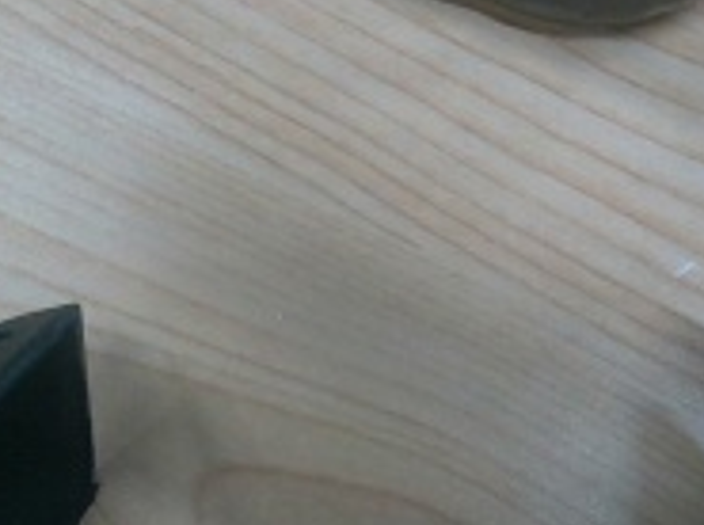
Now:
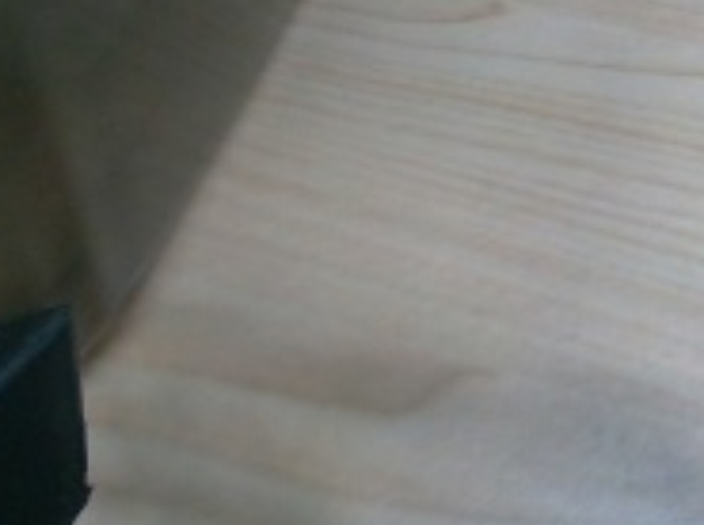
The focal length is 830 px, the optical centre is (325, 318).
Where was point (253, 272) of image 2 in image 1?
out of view
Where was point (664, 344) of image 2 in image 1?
out of view
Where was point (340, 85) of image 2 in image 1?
out of view
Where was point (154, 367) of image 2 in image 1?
out of view
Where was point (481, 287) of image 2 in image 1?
out of view
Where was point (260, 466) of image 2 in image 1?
out of view
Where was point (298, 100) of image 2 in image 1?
out of view
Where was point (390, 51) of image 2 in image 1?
out of view
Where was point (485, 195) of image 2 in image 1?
out of view
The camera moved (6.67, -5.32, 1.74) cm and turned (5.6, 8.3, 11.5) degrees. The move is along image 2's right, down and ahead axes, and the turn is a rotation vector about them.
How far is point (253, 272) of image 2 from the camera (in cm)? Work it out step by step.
Match in image 1: out of view, so can't triangulate
Depth ≈ 14.4 cm
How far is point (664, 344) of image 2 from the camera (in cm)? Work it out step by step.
Match in image 1: out of view, so can't triangulate
Depth ≈ 13.7 cm
